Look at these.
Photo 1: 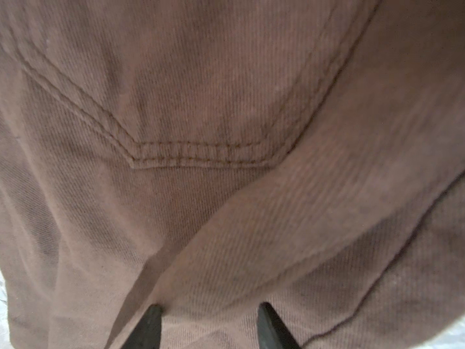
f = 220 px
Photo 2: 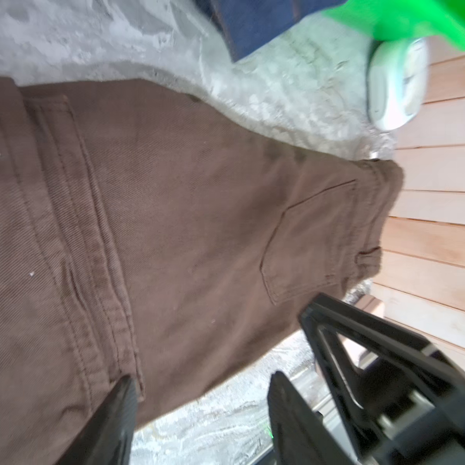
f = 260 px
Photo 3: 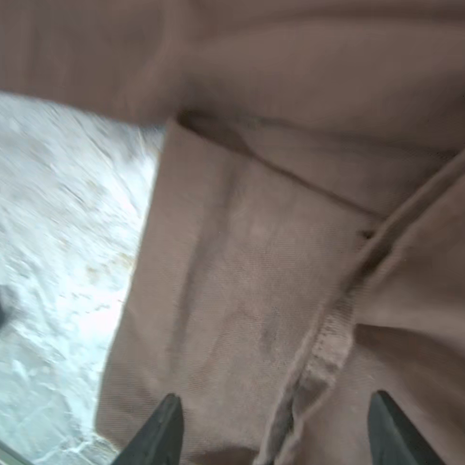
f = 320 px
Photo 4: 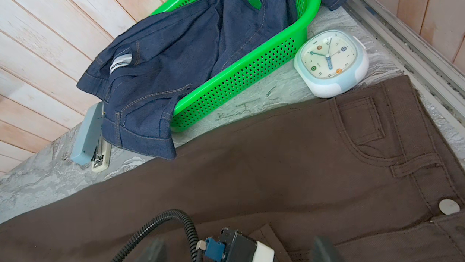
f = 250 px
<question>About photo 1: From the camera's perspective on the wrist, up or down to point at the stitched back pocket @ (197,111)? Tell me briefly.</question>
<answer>Up, toward the stitched back pocket @ (197,111).</answer>
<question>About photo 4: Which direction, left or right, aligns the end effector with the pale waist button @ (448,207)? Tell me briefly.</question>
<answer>Right, I think.</answer>
